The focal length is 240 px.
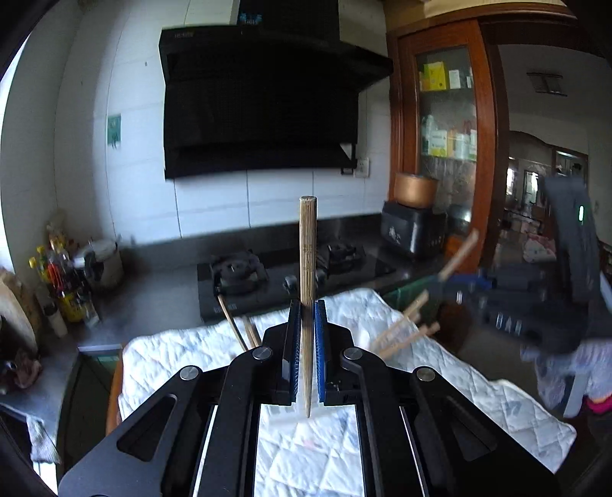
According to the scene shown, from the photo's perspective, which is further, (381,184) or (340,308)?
(381,184)

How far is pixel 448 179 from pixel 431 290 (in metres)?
1.121

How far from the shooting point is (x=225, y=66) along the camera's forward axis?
2.083 feet

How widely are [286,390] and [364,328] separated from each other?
541 millimetres

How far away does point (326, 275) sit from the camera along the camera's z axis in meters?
0.880

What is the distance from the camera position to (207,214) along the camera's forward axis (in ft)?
3.173

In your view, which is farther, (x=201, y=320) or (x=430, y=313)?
(x=430, y=313)

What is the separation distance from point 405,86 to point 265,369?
58.64 inches

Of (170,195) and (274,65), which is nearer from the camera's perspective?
(274,65)

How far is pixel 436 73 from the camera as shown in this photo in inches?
34.47

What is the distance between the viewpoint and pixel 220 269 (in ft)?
2.642

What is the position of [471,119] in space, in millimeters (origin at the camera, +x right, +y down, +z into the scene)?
(790, -620, 819)

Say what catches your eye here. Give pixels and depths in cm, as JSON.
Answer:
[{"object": "white quilted mat", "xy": [184, 356], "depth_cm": 44.6}, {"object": "wooden chopstick", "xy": [308, 260], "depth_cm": 11.7}]

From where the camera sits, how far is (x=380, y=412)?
0.165 feet

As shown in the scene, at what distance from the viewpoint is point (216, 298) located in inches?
28.11

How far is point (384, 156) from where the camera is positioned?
127.2 cm

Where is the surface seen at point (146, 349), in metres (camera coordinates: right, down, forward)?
(-0.400, 0.252, 0.439)

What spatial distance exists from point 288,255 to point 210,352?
62.8 centimetres
